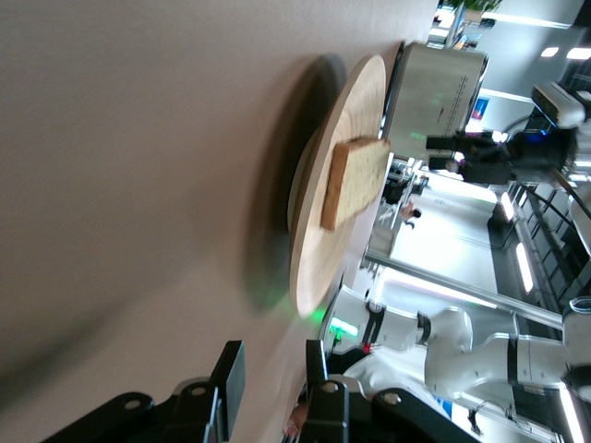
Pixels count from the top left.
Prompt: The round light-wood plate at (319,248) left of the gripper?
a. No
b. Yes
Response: a.

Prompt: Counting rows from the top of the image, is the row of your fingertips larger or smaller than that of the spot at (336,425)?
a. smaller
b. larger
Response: a.

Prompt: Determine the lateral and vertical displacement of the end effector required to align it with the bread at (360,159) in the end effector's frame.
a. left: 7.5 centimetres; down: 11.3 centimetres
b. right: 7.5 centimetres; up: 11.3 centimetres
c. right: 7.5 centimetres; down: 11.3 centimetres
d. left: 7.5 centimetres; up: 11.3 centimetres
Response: b.

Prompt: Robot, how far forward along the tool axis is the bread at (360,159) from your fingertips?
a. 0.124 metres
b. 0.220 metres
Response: b.

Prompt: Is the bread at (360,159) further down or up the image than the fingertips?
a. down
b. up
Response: b.

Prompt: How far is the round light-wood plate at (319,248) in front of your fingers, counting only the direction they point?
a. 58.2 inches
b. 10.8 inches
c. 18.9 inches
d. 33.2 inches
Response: b.

